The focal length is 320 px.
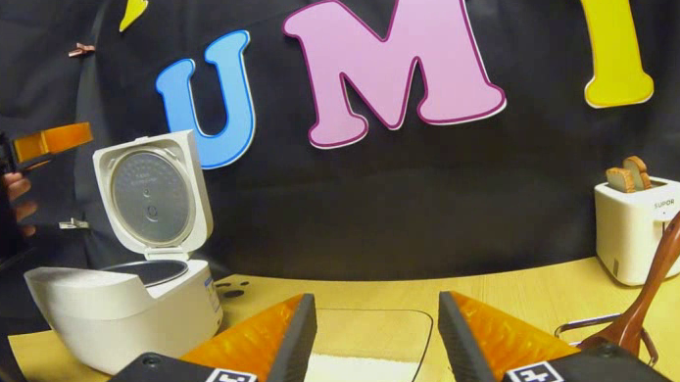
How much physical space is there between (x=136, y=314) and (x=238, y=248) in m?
0.485

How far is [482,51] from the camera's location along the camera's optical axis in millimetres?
444

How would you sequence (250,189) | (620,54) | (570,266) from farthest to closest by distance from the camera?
(250,189) > (570,266) > (620,54)

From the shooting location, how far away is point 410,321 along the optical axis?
0.468m

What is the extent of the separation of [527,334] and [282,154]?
1.917 ft

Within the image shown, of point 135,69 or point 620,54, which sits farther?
point 135,69

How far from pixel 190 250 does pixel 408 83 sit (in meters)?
0.490

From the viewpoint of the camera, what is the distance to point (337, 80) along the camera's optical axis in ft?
1.770

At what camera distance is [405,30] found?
1.560 feet

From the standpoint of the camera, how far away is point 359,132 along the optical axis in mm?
557

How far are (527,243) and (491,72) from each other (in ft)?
1.206

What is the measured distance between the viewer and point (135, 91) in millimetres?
710

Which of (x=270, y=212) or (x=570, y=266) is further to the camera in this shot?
(x=270, y=212)

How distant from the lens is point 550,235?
501 mm

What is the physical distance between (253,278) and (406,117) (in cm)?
60.6

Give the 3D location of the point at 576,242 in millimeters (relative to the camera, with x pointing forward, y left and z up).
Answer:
(482, -455, -128)

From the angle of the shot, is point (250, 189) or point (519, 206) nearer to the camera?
point (519, 206)

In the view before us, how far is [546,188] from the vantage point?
0.480 m

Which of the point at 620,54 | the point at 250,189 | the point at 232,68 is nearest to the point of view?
the point at 620,54

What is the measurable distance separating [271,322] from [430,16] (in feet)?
1.829

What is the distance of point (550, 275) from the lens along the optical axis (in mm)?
476

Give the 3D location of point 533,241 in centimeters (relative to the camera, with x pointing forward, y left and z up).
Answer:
(51.6, -36.6, -11.9)

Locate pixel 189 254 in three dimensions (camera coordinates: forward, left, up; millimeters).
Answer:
(486, 256, -126)
